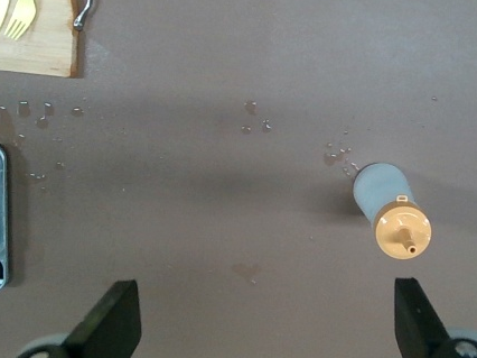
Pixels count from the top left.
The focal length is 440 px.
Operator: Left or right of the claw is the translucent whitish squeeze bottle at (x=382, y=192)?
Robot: Right.
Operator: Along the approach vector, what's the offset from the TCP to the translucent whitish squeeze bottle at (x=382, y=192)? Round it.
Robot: 30 cm.
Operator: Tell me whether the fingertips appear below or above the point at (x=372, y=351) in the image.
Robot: Above.
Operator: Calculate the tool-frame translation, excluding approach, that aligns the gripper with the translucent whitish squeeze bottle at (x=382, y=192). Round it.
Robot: 11 cm to the right, then 5 cm down.
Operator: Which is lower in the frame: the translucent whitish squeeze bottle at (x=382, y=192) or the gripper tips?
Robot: The gripper tips.
